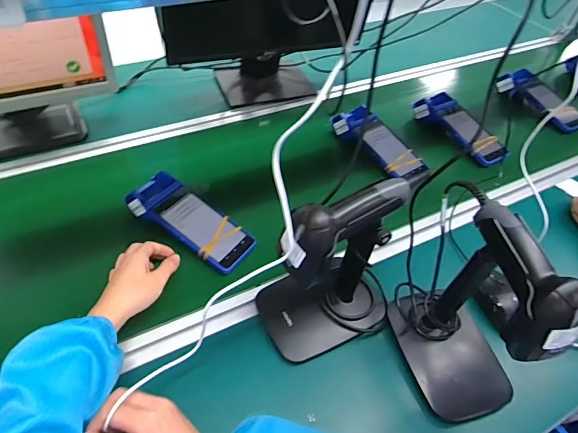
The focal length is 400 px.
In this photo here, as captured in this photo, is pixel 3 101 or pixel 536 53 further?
pixel 536 53

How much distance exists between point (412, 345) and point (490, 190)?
1.433 ft

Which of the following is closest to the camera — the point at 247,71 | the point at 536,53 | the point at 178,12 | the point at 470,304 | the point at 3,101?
the point at 470,304

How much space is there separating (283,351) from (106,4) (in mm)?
452

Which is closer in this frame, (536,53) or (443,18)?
(443,18)

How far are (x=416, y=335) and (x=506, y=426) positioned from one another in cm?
19.3

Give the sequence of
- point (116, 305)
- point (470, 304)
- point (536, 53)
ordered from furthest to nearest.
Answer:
1. point (536, 53)
2. point (470, 304)
3. point (116, 305)

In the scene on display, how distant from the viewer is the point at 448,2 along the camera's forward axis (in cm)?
98.0

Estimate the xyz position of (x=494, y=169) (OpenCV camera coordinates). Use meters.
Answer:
(0.419, -0.096, 0.844)

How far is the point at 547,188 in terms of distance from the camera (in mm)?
870

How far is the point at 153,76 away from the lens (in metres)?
0.955

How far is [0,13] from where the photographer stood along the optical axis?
0.327 metres

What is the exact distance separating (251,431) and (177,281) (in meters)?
0.255

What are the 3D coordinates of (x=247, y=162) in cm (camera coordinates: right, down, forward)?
(-10.6, -13.6, 101.1)

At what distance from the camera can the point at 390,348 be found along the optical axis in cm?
55.7

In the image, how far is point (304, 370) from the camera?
0.530 meters

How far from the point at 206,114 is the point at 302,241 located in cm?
60.9

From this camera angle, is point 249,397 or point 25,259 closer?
point 249,397

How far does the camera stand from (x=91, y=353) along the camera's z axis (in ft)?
1.373

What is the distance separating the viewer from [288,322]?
55.2cm

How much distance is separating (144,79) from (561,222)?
3.087 ft

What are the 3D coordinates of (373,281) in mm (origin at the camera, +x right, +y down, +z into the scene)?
(126, 98, 612)

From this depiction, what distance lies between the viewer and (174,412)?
0.413m
